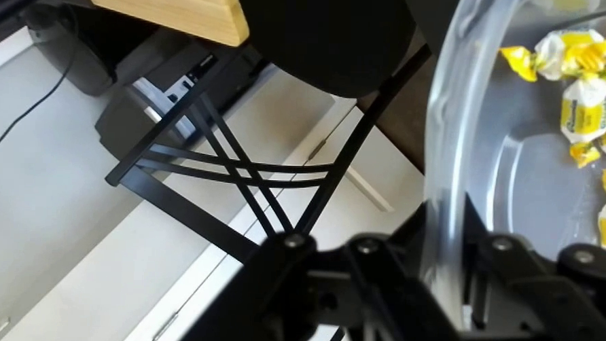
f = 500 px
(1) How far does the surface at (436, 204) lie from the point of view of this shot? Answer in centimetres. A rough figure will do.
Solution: 15
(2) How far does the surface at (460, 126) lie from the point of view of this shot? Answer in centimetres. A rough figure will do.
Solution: 15
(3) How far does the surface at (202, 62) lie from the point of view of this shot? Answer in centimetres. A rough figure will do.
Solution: 152
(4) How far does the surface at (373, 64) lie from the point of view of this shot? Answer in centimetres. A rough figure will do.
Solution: 96
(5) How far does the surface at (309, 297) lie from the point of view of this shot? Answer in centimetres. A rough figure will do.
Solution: 10
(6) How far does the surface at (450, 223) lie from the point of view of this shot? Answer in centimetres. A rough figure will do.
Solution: 14
